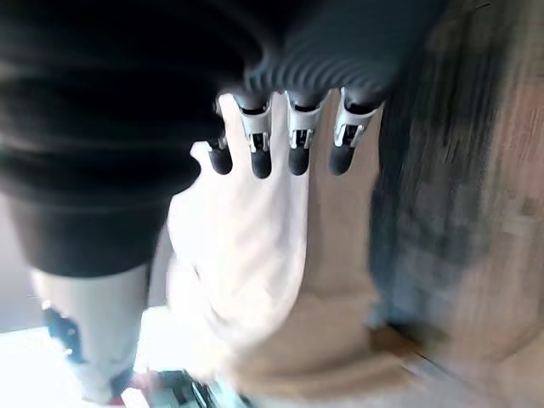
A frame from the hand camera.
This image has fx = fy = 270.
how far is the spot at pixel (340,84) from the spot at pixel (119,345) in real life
0.113 meters

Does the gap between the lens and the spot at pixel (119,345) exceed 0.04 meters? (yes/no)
yes

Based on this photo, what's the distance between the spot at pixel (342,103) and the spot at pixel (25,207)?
0.118 meters

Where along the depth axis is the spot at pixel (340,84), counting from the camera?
0.089 meters

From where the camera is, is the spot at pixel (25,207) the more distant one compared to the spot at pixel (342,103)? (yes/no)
no

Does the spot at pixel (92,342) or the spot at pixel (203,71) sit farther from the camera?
the spot at pixel (92,342)

